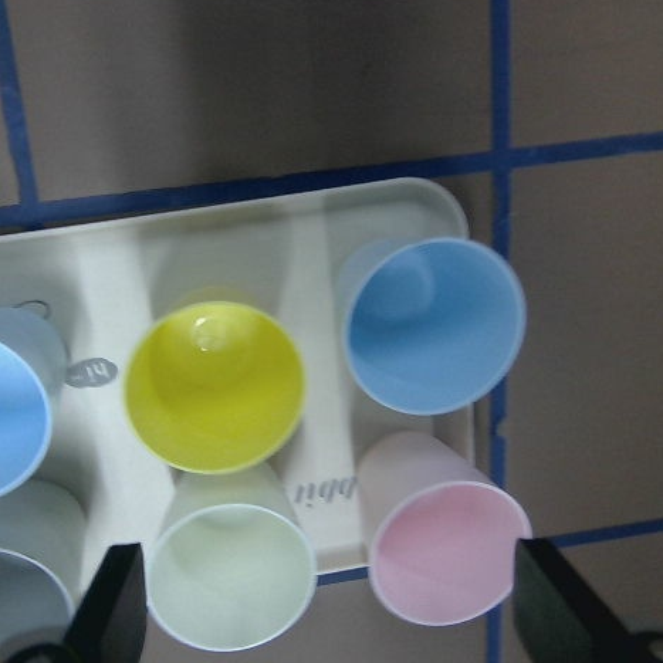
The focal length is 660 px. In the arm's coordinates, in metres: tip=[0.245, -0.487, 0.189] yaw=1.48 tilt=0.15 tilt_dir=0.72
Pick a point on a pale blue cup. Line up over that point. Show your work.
Pale blue cup: pixel (433, 307)
Going straight down, the gripper lands at: (272, 390)
Error right in the picture ≈ 0.086 m
Error up in the picture ≈ 0.027 m
Picture right, in the arm's axes = (cos(yaw), sin(yaw)) = (cos(1.48), sin(1.48)) = (0.091, 0.996)
Picture up, in the arm's axes = (-sin(yaw), cos(yaw)) = (-0.996, 0.091)
Move = error right × picture right + error up × picture up = 0.086 × (0.091, 0.996) + 0.027 × (-0.996, 0.091) = (-0.019, 0.088) m
Target = tip + move = (0.245, -0.487) + (-0.019, 0.088) = (0.226, -0.399) m
Length of the move = √((-0.019)² + 0.088²) = 0.090 m
Already lined up (within 0.02 m)? 0.090 ≥ 0.02, so no
